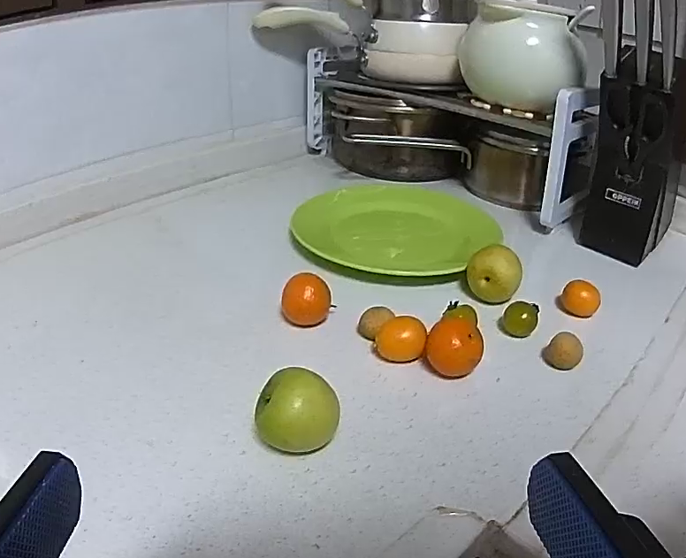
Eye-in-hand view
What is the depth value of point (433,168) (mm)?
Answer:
The depth is 746 mm.
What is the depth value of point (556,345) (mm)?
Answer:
The depth is 392 mm.
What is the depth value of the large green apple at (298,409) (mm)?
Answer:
The depth is 300 mm.
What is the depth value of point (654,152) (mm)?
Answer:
The depth is 494 mm.
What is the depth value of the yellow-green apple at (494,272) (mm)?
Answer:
The depth is 454 mm.
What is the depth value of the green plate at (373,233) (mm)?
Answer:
The depth is 587 mm.
